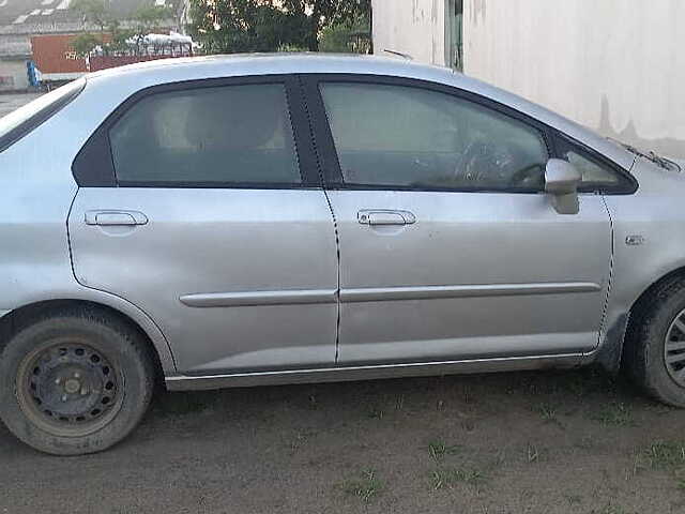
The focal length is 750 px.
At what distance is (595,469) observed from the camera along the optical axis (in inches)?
121

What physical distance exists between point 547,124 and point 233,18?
74.8 feet

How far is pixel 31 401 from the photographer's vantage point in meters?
3.17

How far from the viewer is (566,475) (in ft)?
9.99

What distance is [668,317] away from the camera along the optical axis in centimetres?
339

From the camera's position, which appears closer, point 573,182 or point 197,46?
point 573,182

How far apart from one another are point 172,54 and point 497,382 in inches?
1471

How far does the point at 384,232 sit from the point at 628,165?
46.5 inches

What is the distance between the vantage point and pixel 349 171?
3.19 m

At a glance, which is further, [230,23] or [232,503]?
[230,23]

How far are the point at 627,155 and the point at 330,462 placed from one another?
191cm

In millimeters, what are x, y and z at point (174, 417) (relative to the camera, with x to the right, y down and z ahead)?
(-801, 765, 3602)

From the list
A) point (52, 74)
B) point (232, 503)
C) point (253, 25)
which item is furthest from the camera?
point (52, 74)

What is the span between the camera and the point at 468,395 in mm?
3766

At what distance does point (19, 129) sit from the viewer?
313cm

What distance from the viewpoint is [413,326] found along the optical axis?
10.7 feet

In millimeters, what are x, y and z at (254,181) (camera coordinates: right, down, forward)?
(-368, -314, 3137)

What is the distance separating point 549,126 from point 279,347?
1.53m

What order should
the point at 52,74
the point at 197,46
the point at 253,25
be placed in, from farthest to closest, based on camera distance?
the point at 52,74 > the point at 197,46 > the point at 253,25

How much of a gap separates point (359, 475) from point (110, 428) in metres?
1.09

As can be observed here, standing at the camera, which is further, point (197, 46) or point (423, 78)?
point (197, 46)

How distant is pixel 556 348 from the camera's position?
343 centimetres

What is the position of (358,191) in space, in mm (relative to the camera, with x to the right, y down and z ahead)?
(65, -276, 3162)
